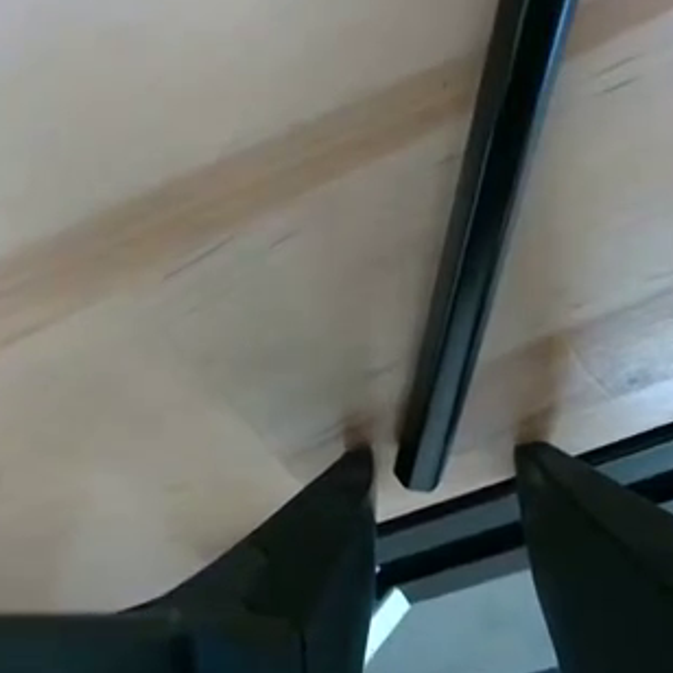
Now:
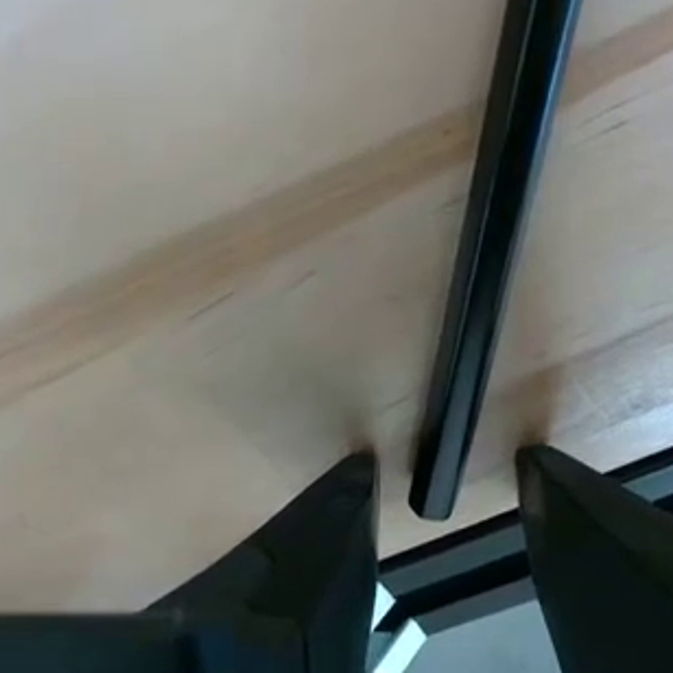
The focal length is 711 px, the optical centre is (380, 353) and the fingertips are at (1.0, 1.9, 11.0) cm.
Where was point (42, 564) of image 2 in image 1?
[26, 523]
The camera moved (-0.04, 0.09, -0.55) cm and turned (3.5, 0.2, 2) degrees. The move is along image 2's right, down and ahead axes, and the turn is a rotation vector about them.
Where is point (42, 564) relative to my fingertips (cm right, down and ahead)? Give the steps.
In image 1: (26, 523)
Lens distortion: small, but the point shifts too little to triangulate reliably
Depth by eye ~ 10.9 cm
Right of the camera = (x - centre x) * depth / focal length = (42 - 380) * 10.9 / 711 = -5.2 cm
Down from the camera = (y - centre y) * depth / focal length = (564 - 353) * 10.9 / 711 = 3.2 cm
Offset = (right, down, depth) - fingertips = (-5.2, 3.2, 10.9) - (1.0, 1.9, 11.0) = (-6.2, 1.3, -0.1) cm
Would the fingertips close on that exact spot? no
